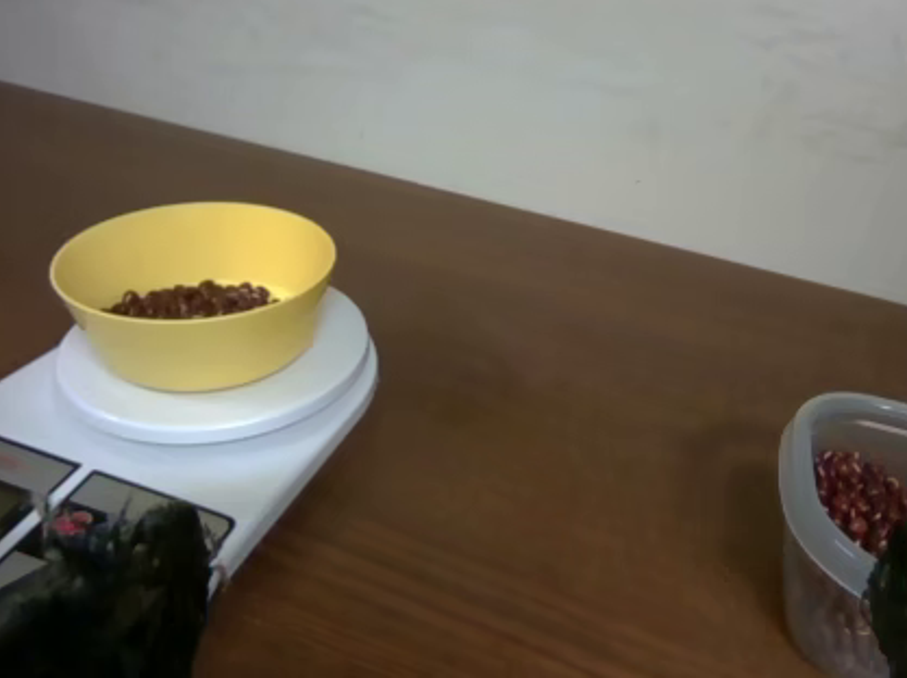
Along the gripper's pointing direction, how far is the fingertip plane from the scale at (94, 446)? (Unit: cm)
16.7 cm

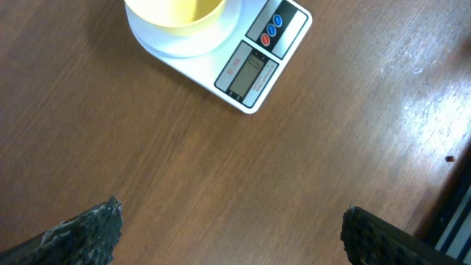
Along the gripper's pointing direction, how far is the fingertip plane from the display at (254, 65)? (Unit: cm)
23.2 cm

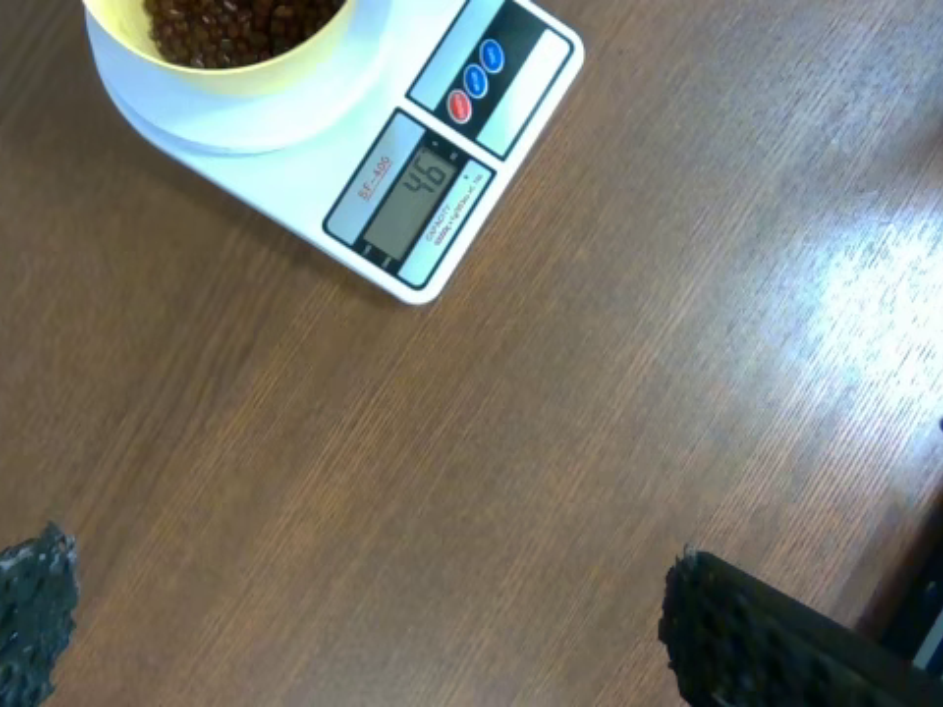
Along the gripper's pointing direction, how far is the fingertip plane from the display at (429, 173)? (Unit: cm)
23.2 cm

